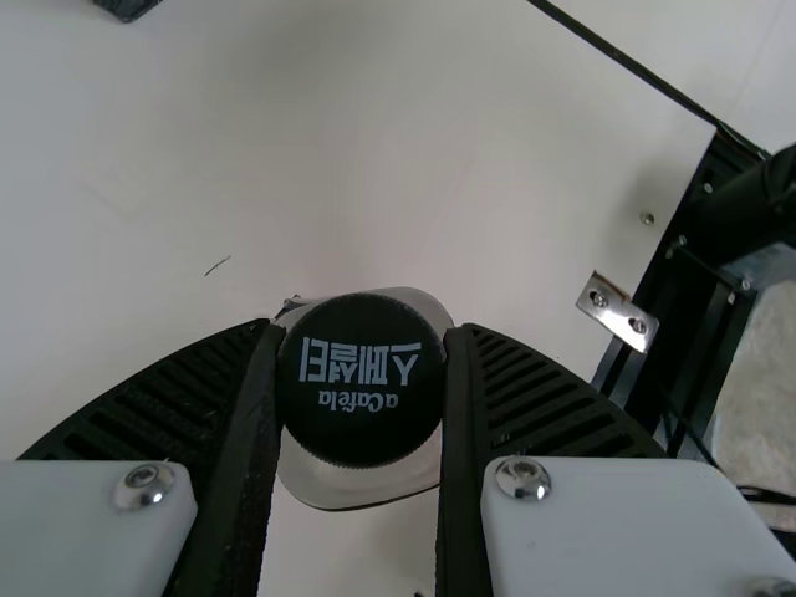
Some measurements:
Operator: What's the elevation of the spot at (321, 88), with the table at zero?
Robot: 0 millimeters.
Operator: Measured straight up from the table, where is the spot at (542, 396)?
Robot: 260 millimeters.
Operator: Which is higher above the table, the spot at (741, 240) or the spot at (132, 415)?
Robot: The spot at (132, 415).
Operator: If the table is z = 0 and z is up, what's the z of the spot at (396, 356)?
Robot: 241 millimeters.
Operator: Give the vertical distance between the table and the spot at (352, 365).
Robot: 240 millimeters.
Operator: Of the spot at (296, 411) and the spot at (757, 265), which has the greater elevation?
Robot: The spot at (296, 411).
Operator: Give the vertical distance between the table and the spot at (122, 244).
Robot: 0 millimeters.
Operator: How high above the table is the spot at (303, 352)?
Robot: 237 millimeters.
